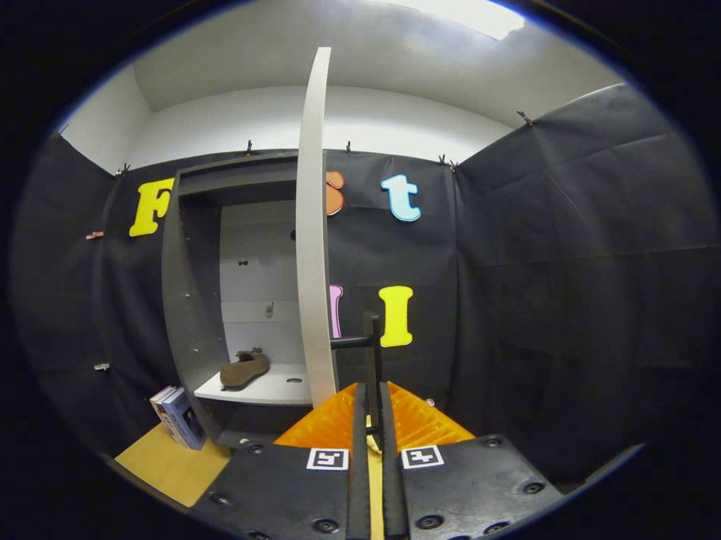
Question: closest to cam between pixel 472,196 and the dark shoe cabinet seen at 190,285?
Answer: the dark shoe cabinet seen at 190,285

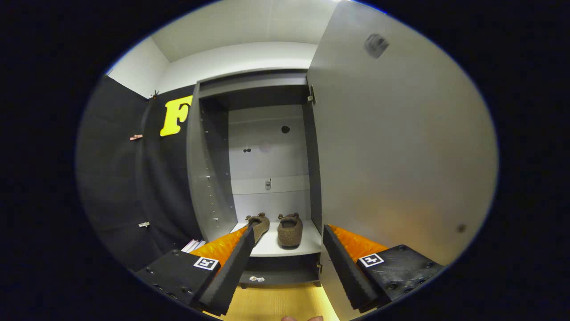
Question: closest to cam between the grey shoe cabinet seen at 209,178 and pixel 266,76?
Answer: pixel 266,76

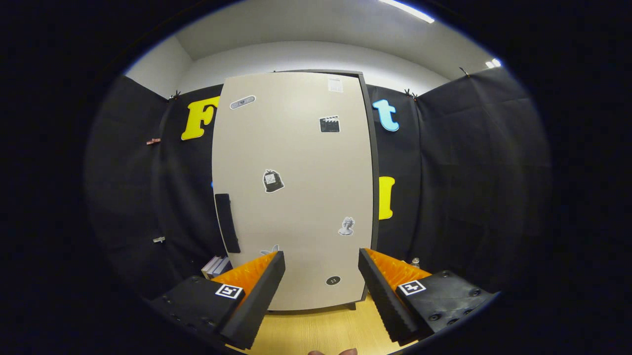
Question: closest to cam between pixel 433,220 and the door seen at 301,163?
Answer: the door seen at 301,163

